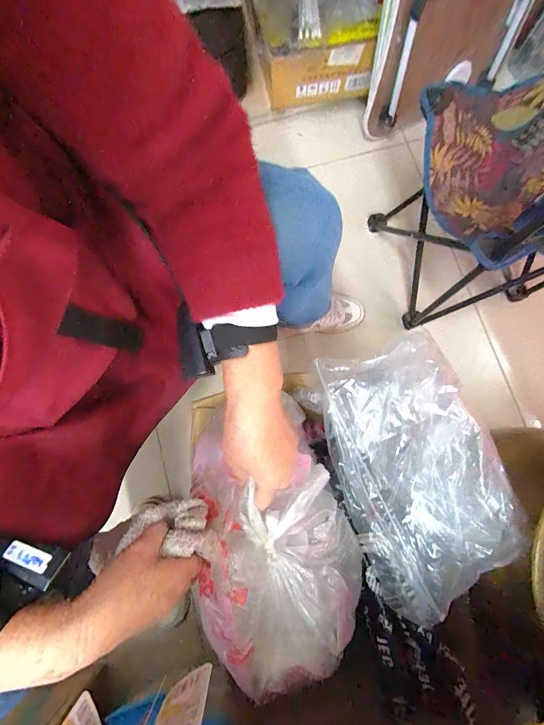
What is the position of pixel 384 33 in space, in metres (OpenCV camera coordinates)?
(0.234, -0.683, 0.682)

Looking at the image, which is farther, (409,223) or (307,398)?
(409,223)

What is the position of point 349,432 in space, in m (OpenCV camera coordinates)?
(0.104, 0.094, 0.442)

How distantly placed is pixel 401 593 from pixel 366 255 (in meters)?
0.697

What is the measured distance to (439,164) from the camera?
1.798 ft

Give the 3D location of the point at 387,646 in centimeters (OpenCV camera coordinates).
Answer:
(14.2, 34.9, 40.3)

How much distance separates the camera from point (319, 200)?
33.3 cm

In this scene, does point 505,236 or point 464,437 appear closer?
point 464,437

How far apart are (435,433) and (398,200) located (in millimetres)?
748

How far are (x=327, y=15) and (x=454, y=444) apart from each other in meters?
1.103

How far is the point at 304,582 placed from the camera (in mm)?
352

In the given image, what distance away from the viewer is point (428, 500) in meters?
0.389

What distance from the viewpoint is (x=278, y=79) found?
0.796m

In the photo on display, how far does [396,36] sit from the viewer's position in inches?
26.45

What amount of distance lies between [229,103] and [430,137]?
0.451m

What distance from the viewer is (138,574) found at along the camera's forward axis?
28.6 centimetres

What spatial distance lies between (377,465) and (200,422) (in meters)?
0.255

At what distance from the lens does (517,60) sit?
0.919m

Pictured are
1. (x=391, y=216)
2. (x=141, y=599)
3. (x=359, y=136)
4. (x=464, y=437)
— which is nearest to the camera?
(x=141, y=599)

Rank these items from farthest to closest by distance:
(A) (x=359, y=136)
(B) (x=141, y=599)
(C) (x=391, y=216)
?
(A) (x=359, y=136), (C) (x=391, y=216), (B) (x=141, y=599)

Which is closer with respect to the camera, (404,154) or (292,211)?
(292,211)

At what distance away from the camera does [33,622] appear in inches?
9.37

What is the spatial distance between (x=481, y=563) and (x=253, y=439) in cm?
30.2
